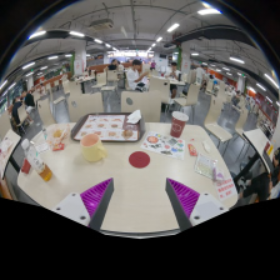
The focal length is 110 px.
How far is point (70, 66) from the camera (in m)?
5.008
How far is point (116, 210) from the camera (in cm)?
28.8
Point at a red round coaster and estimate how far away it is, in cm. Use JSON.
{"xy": [139, 159], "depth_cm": 46.1}
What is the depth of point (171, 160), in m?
0.462
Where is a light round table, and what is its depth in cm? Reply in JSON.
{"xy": [138, 188], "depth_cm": 35.9}
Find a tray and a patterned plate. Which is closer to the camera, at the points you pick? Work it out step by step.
Tray: pixel (108, 128), depth ≈ 61.4 cm
Patterned plate: pixel (164, 145), depth ≈ 53.2 cm
Depths: 53.2 < 61.4
Answer: patterned plate
